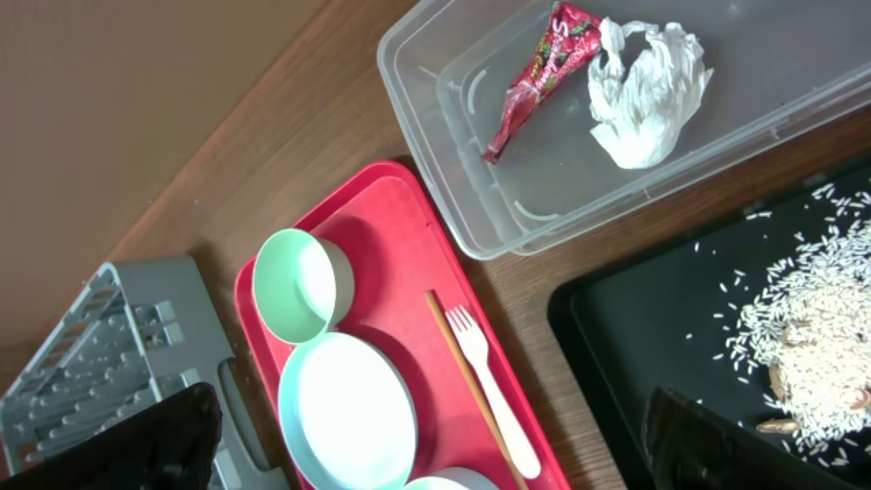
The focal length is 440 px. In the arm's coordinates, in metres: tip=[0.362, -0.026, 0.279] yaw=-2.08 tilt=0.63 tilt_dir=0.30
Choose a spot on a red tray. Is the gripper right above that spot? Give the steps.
Red tray: pixel (373, 217)
Spot straight below the gripper: (603, 286)
Offset right in the image: about -0.225 m
Offset up in the image: about 0.060 m
Image right, in the arm's axes = (cos(yaw), sin(yaw)) = (cos(-2.08), sin(-2.08)) = (-0.487, -0.873)
Image up, in the arm's axes = (-sin(yaw), cos(yaw)) = (0.873, -0.487)
Move = offset right * image right + offset up * image up = -0.225 * (-0.487, -0.873) + 0.060 * (0.873, -0.487) = (0.162, 0.167) m
Target = tip + move = (0.362, -0.026) + (0.162, 0.167) = (0.524, 0.141) m
Distance to move = sqrt(0.162^2 + 0.167^2) = 0.233 m
Lined up (within 0.02 m)? 0.233 >= 0.02, so no
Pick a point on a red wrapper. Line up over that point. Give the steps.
Red wrapper: pixel (569, 41)
Spot straight below the gripper: (603, 286)
Offset right in the image: about -0.023 m
Offset up in the image: about 0.191 m
Image right, in the arm's axes = (cos(yaw), sin(yaw)) = (cos(-2.08), sin(-2.08)) = (-0.487, -0.873)
Image up, in the arm's axes = (-sin(yaw), cos(yaw)) = (0.873, -0.487)
Move = offset right * image right + offset up * image up = -0.023 * (-0.487, -0.873) + 0.191 * (0.873, -0.487) = (0.178, -0.073) m
Target = tip + move = (0.362, -0.026) + (0.178, -0.073) = (0.540, -0.099) m
Distance to move = sqrt(0.178^2 + (-0.073)^2) = 0.192 m
Lined up already (within 0.02 m)? 0.192 >= 0.02, so no
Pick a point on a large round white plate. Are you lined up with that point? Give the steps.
Large round white plate: pixel (346, 407)
Spot straight below the gripper: (603, 286)
Offset right in the image: about -0.261 m
Offset up in the image: about -0.146 m
Image right, in the arm's axes = (cos(yaw), sin(yaw)) = (cos(-2.08), sin(-2.08)) = (-0.487, -0.873)
Image up, in the arm's axes = (-sin(yaw), cos(yaw)) = (0.873, -0.487)
Move = offset right * image right + offset up * image up = -0.261 * (-0.487, -0.873) + (-0.146) * (0.873, -0.487) = (0.000, 0.299) m
Target = tip + move = (0.362, -0.026) + (0.000, 0.299) = (0.362, 0.273) m
Distance to move = sqrt(0.000^2 + 0.299^2) = 0.299 m
Lined up (within 0.02 m)? 0.299 >= 0.02, so no
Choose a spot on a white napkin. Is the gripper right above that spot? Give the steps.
White napkin: pixel (643, 108)
Spot straight below the gripper: (603, 286)
Offset right in the image: about 0.029 m
Offset up in the image: about 0.126 m
Image right, in the arm's axes = (cos(yaw), sin(yaw)) = (cos(-2.08), sin(-2.08)) = (-0.487, -0.873)
Image up, in the arm's axes = (-sin(yaw), cos(yaw)) = (0.873, -0.487)
Move = offset right * image right + offset up * image up = 0.029 * (-0.487, -0.873) + 0.126 * (0.873, -0.487) = (0.096, -0.087) m
Target = tip + move = (0.362, -0.026) + (0.096, -0.087) = (0.458, -0.113) m
Distance to move = sqrt(0.096^2 + (-0.087)^2) = 0.130 m
Lined up (within 0.02 m)? 0.130 >= 0.02, so no
